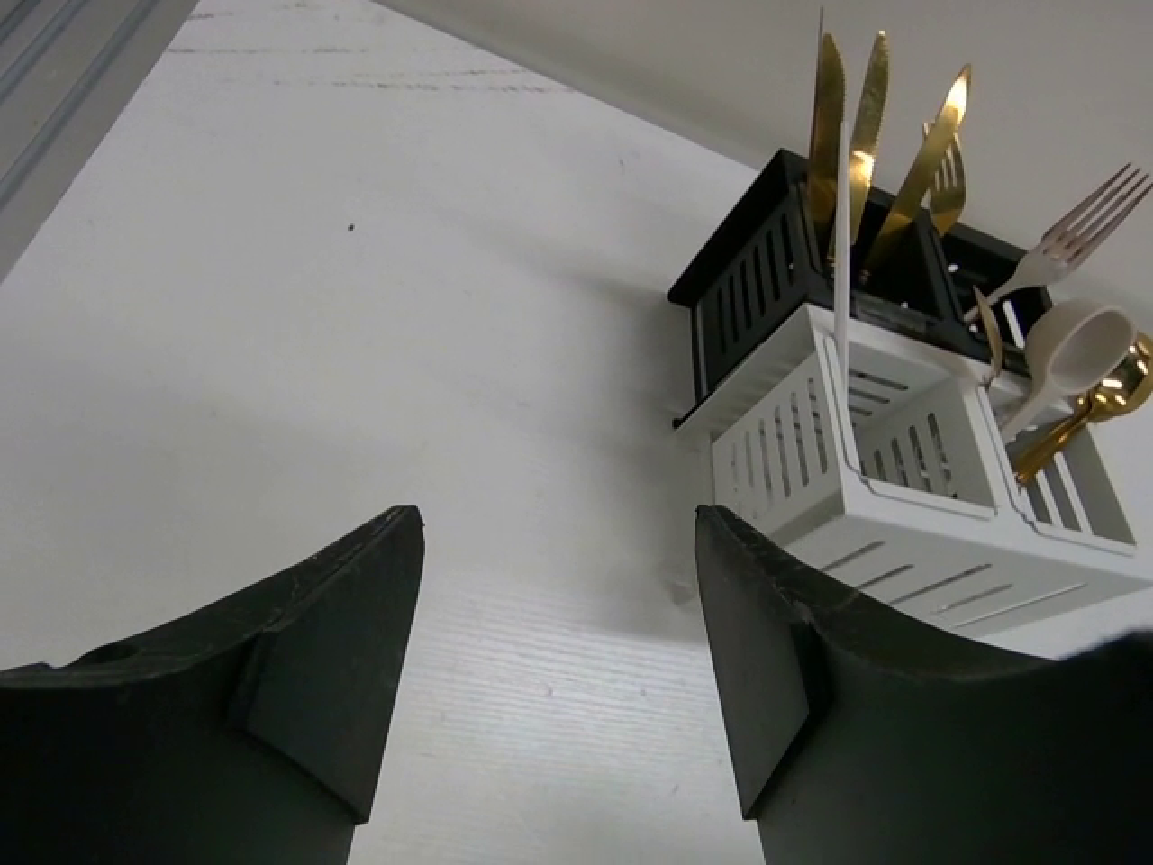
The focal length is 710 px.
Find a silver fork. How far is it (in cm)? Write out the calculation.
Pixel: (1083, 229)
Opposite edges: (1054, 224), (1086, 256)
Span in pixels = sqrt((1086 - 1054)^2 + (256 - 224)^2) = 45 px
Real span: about 2.7 cm
Distance = focal length * real span / span in pixels = 710 * 2.7 / 45 = 42.6 cm
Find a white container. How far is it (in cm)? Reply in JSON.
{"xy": [962, 532], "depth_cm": 28.8}
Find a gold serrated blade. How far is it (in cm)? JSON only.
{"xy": [871, 109], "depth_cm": 34.1}
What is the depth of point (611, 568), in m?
0.37
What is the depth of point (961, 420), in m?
0.33
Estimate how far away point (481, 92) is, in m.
0.50
